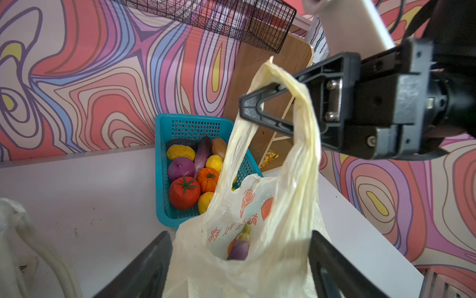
gripper pushed 12 centimetres where it points... still short of the tomato @ x=184, y=191? Answer yes or no.
Yes.
Is the tomato @ x=184, y=191 left or right of the robot hand?
Left.
